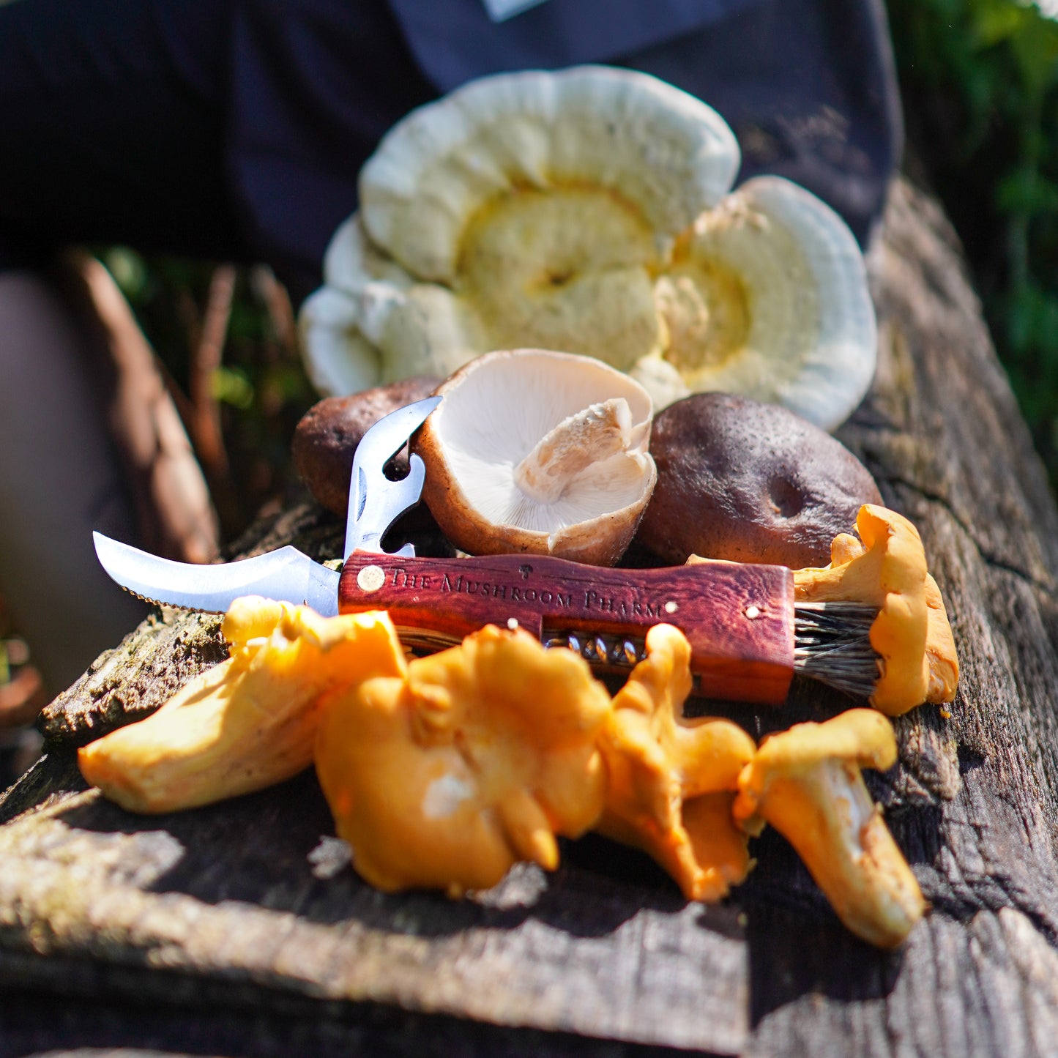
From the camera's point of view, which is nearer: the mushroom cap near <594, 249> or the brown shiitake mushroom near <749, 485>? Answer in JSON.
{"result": "brown shiitake mushroom"}
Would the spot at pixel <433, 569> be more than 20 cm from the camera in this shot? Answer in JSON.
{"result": true}
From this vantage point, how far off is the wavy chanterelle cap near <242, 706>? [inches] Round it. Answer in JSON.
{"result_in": 11}
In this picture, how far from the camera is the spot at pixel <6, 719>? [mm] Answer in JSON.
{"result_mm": 635}
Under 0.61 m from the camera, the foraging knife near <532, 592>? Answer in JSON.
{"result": true}
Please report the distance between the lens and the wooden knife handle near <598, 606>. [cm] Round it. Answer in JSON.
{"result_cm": 30}
